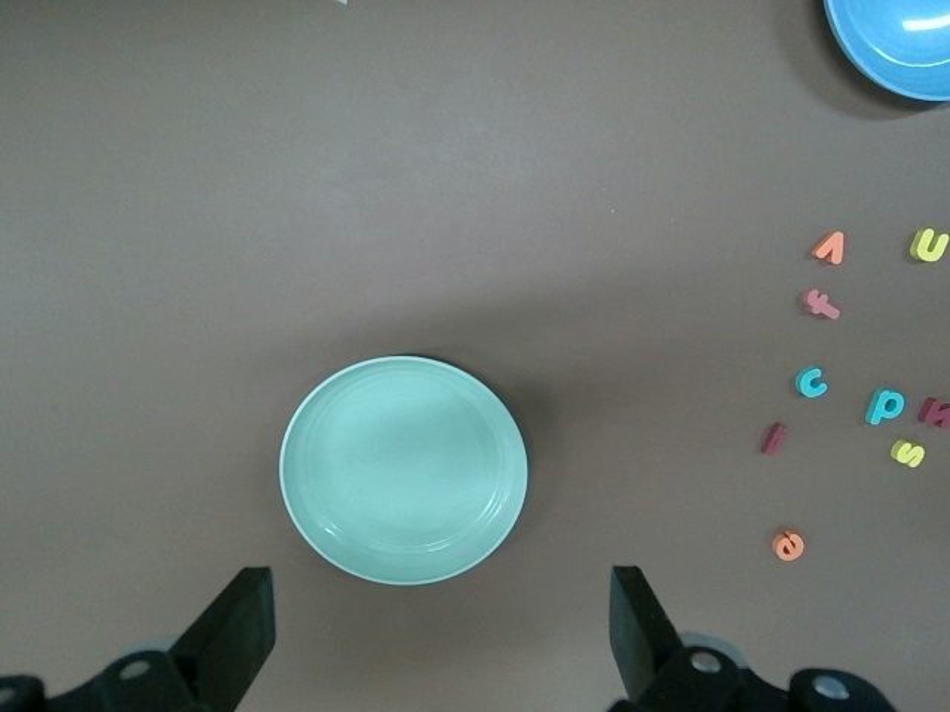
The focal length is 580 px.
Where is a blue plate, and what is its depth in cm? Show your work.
Pixel: (404, 459)
Opposite edges: (281, 470), (526, 470)
Size in the image = 526 - 281 = 245 px
Actual size ≈ 19.6 cm
Distance = focal length * actual size / size in the image = 580 * 19.6 / 245 = 46.4 cm
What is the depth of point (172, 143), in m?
0.42
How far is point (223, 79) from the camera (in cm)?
41.2
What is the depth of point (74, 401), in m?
0.46
